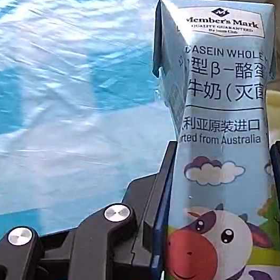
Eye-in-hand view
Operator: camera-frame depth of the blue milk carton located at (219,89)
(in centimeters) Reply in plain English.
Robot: Along the camera's viewing axis, the blue milk carton located at (219,89) is 9.6 centimetres out.
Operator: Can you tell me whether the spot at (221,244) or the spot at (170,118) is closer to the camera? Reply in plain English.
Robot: Comparing the spot at (221,244) and the spot at (170,118), the smaller distance from the camera belongs to the spot at (221,244).
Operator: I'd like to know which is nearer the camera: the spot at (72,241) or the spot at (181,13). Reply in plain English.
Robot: Of the spot at (72,241) and the spot at (181,13), the one in front from the camera's view is the spot at (72,241).
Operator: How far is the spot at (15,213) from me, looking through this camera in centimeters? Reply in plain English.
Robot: The range from the camera to the spot at (15,213) is 20.1 centimetres.
